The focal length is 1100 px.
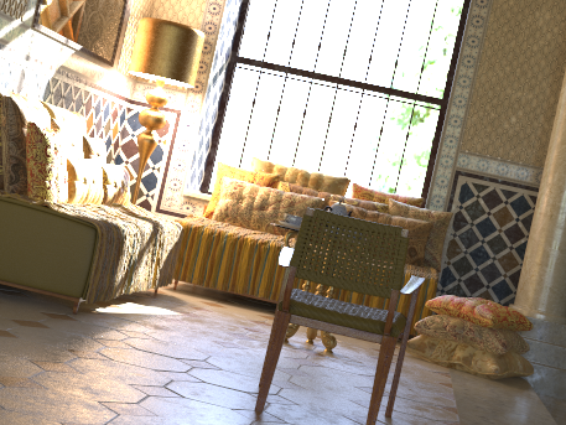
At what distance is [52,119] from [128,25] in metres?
3.18

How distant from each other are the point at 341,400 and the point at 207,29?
6.79m

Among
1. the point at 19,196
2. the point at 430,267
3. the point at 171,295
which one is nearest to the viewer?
the point at 19,196

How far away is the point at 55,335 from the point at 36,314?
76cm

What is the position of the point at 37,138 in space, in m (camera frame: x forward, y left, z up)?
(8.53, 1.89, 0.58)

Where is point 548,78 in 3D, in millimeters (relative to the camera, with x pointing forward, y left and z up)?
(12472, -3045, 1536)

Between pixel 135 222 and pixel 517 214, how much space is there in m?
4.96

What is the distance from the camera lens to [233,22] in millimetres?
13596

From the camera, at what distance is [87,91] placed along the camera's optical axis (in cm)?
1140

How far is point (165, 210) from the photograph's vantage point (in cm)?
1300

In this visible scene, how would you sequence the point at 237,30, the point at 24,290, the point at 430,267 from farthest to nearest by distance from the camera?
the point at 237,30
the point at 430,267
the point at 24,290

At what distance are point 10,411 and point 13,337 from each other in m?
1.92

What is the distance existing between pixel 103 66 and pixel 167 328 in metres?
3.99

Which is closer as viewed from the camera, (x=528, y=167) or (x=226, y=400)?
(x=226, y=400)

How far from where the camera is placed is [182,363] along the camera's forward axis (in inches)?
289

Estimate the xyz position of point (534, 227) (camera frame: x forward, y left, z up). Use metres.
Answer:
(11.73, -2.71, -0.16)

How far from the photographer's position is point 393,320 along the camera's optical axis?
657 centimetres

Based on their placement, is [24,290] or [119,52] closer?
[24,290]

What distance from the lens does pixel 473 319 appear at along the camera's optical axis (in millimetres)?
10196

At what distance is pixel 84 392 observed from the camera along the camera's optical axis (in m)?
5.84

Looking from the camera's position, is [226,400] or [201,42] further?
[201,42]

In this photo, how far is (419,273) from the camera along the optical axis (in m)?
11.4

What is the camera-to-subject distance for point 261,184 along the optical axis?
1239cm
